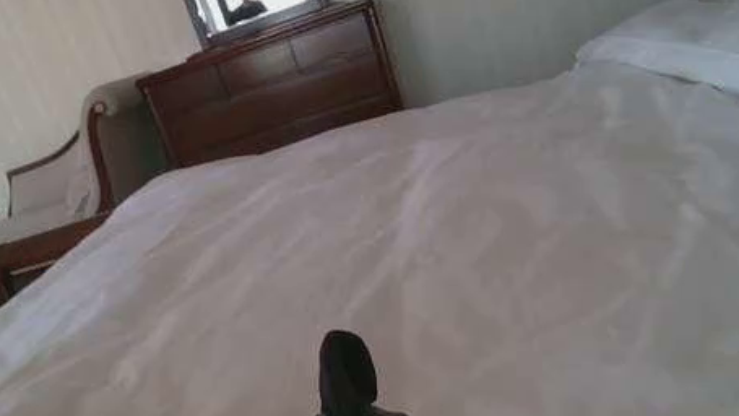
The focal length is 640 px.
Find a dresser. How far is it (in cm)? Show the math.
Location: (263, 93)
Opposite edges: (159, 123), (385, 51)
Span in the image = sqrt((385 - 159)^2 + (123 - 51)^2) = 237 px
Real span: about 111.6 cm
Distance = focal length * real span / span in the image = 640 * 111.6 / 237 = 301.4 cm
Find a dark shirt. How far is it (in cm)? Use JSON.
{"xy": [249, 8], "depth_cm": 319.7}
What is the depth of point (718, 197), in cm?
52.7
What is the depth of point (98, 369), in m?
0.606
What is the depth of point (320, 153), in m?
1.190
